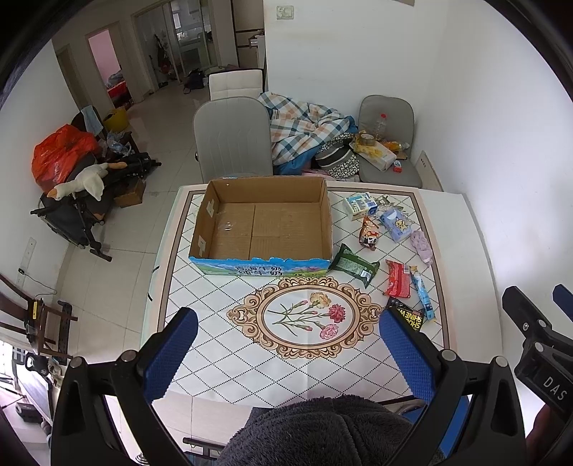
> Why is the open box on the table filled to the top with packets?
It isn't filled; the open box on the table looks empty.
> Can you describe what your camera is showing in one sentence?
I'm looking down at a table with a floral-patterned white cover, holding an open box and a scatter of small colourful packets, with chairs and household clutter around it in a tiled room.
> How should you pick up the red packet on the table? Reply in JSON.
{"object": "red packet", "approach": "from above", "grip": "pinch gently across its narrow sides", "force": "light", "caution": "avoid crushing it or knocking the packets nearby"}
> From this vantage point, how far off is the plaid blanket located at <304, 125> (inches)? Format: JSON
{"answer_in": 43.4}
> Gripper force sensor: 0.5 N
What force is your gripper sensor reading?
My gripper force sensor reads 0.5 N.
